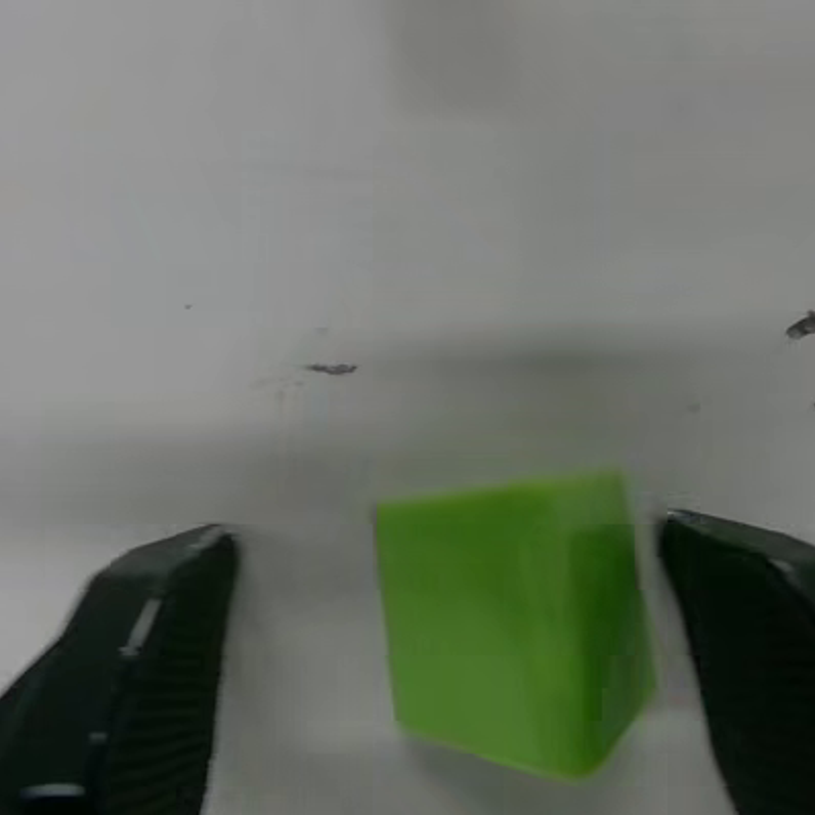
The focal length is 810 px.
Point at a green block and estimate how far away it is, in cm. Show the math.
Pixel: (510, 592)
Endpoints: (498, 487), (533, 770)
Size in the image = √((533 - 498)² + (770 - 487)²) = 285 px
True size ≈ 3.1 cm
Depth = focal length × true size / size in the image = 810 × 3.1 / 285 = 8.8 cm
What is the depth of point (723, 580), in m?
0.087
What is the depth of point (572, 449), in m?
0.100
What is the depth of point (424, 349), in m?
0.102
